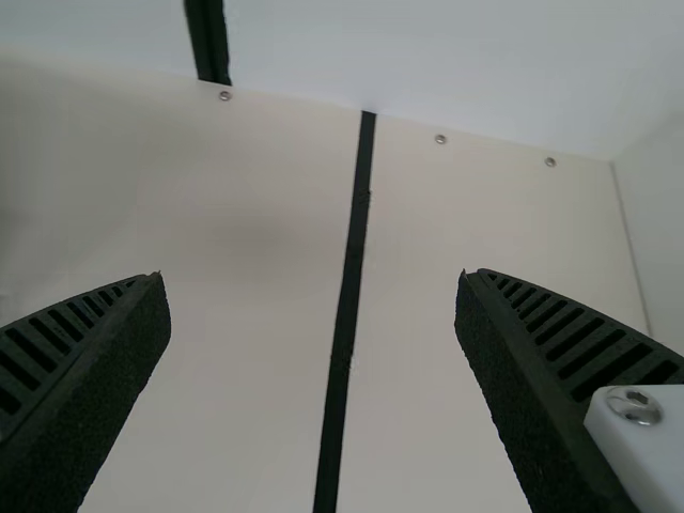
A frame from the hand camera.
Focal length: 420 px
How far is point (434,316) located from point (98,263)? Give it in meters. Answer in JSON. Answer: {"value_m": 0.310}
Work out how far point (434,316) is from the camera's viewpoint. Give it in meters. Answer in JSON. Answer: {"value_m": 0.399}
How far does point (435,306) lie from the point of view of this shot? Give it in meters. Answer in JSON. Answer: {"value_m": 0.404}
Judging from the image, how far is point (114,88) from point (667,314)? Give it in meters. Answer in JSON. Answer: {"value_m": 0.630}
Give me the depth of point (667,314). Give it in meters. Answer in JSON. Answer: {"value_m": 0.415}
